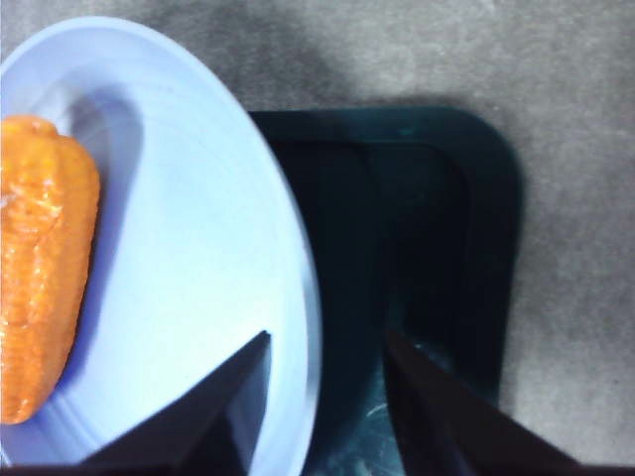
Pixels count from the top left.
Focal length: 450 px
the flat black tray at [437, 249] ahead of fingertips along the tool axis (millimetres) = 11
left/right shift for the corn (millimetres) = left: 106
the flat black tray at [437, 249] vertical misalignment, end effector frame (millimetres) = up: 24
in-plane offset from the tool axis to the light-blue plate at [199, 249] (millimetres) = left: 47; up: 9
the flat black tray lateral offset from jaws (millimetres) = right: 30
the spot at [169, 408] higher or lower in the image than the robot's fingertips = lower
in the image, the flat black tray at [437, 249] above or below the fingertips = above
